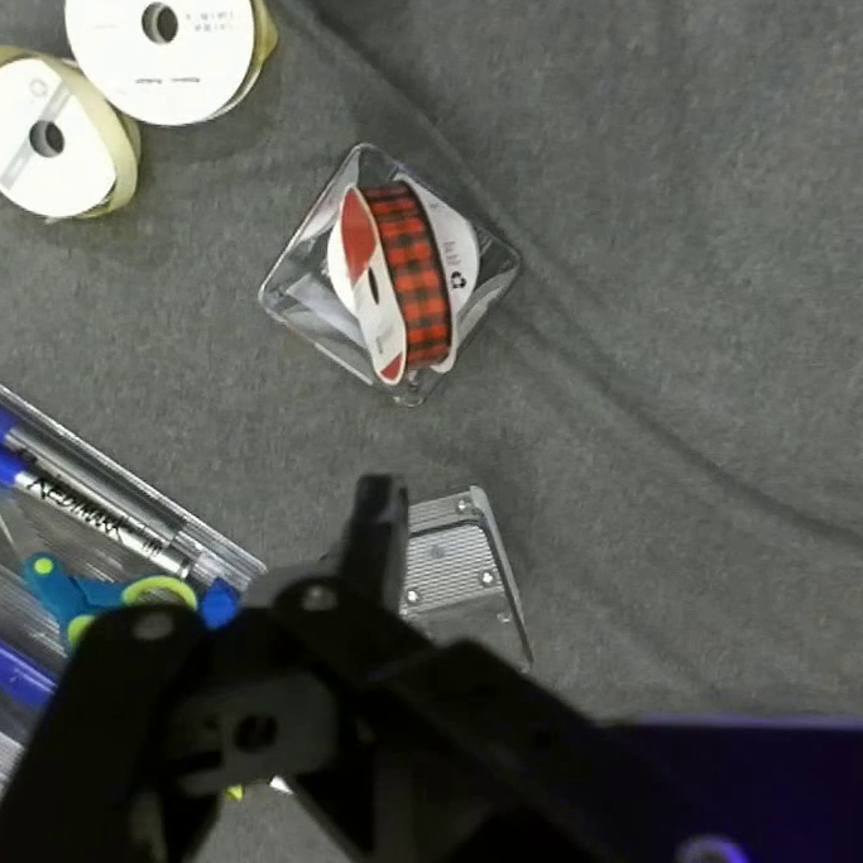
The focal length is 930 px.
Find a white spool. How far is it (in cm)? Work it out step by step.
Pixel: (161, 5)
Edges: (70, 39), (255, 39)
Size in the image = 255 − 70 = 185 px
Real size ≈ 10.0 cm
Depth = focal length × real size / size in the image = 930 × 10.0 / 185 = 50.3 cm
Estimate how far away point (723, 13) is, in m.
0.474
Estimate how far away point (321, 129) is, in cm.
50.7
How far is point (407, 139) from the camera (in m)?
0.505
